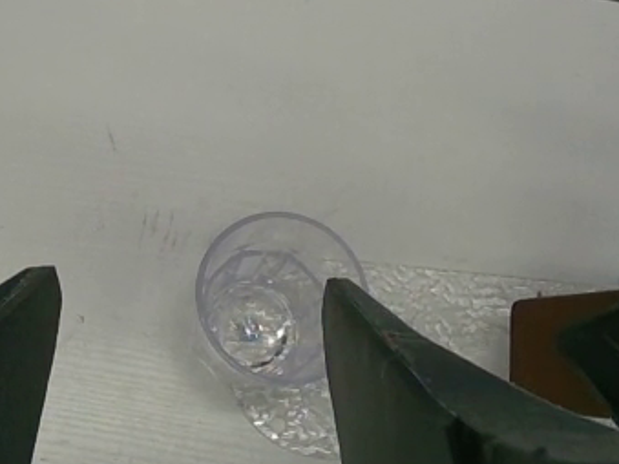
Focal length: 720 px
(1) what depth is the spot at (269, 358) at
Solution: 42.1 cm
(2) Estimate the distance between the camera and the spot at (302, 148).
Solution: 47.4 cm
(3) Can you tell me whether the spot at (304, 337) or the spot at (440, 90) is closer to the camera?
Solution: the spot at (304, 337)
